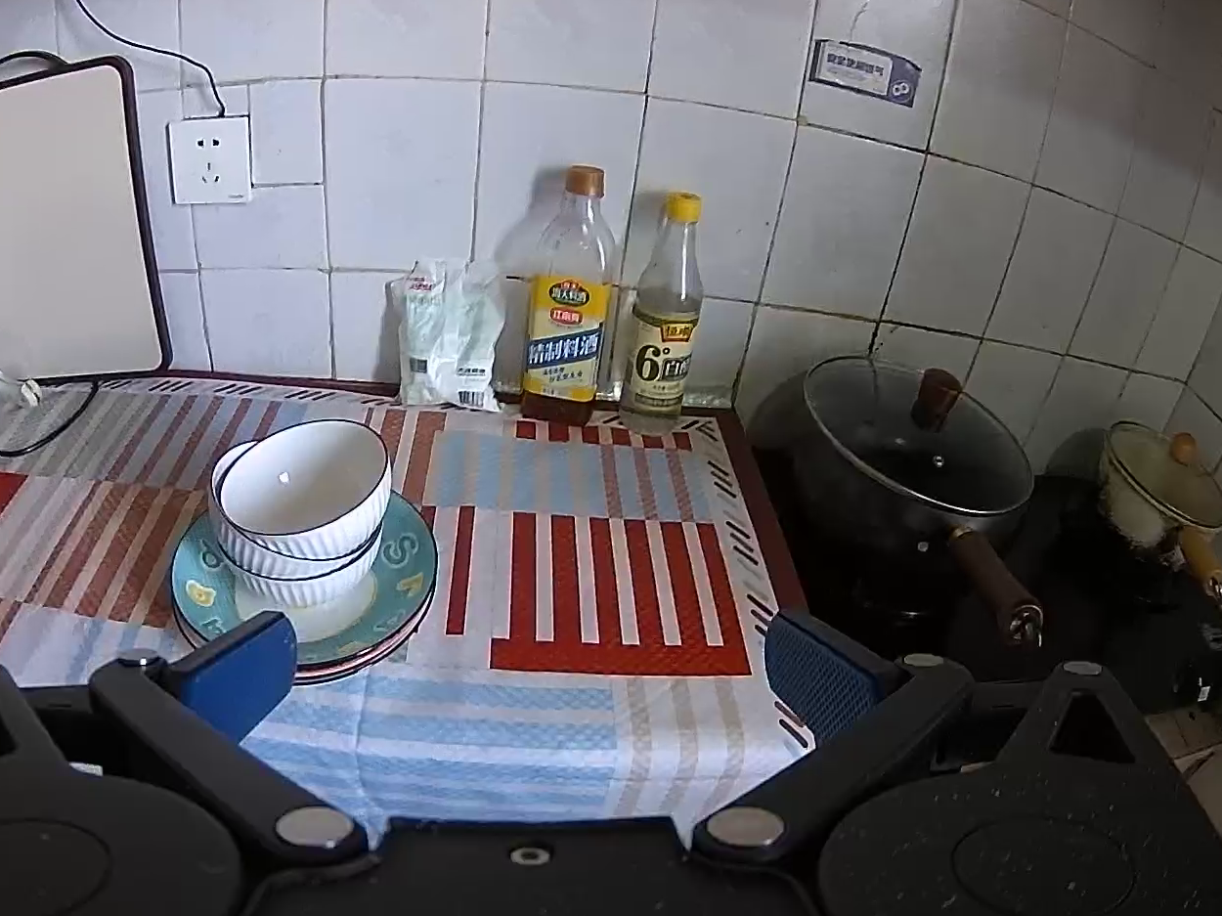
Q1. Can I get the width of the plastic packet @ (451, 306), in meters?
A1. Probably around 0.101 m.

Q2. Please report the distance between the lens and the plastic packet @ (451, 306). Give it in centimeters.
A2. It's about 71.5 cm away.

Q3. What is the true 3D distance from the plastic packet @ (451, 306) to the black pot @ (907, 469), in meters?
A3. They're about 0.462 m apart.

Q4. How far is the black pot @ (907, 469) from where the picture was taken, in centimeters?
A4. Close to 55.4 cm.

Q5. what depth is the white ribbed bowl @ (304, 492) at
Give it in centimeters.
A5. 48.1 cm.

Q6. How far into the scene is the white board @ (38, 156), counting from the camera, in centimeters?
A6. Looks like 56.8 cm.

